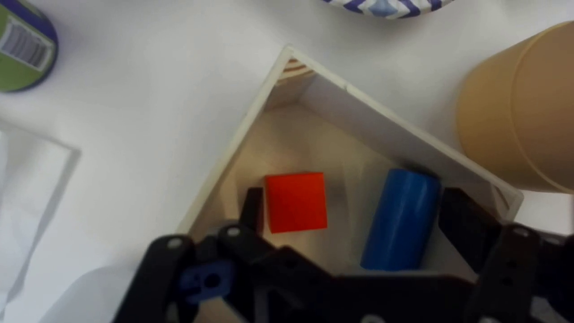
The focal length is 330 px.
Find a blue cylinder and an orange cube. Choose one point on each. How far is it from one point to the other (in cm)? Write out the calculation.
Blue cylinder: at (401, 227), depth ~ 18.3 cm
Orange cube: at (293, 189), depth ~ 17.3 cm
Gap in the image plane ~ 6.4 cm
Depth gap = 18.3 - 17.3 = 1.0 cm
Total distance = sqrt(gap in the image plane**2 + depth gap**2) = sqrt(6.4**2 + 1.0**2) = 6.5 cm
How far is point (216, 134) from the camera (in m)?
0.20
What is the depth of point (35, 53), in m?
0.16
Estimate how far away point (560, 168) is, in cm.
16.2
